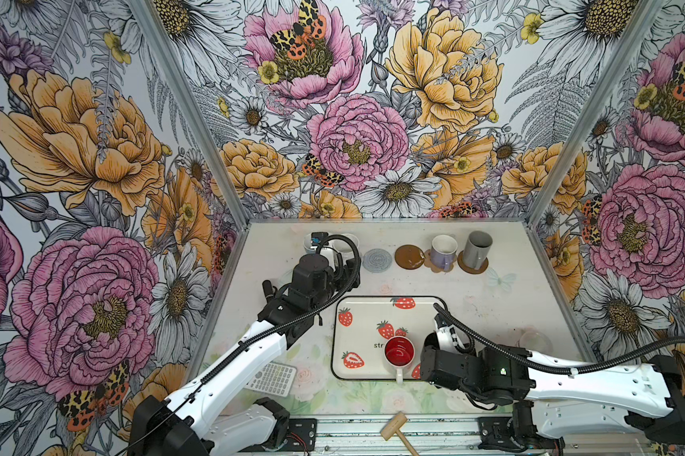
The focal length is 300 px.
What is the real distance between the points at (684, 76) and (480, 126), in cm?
46.4
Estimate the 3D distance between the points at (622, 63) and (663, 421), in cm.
87.3
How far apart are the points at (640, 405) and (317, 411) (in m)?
0.67
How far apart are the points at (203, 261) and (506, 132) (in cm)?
109.0
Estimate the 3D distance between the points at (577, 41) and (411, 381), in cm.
102.2
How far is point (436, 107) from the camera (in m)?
0.94
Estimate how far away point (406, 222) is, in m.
1.28
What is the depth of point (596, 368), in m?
0.44
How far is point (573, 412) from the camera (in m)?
0.57
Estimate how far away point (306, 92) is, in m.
0.91
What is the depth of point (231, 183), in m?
1.14
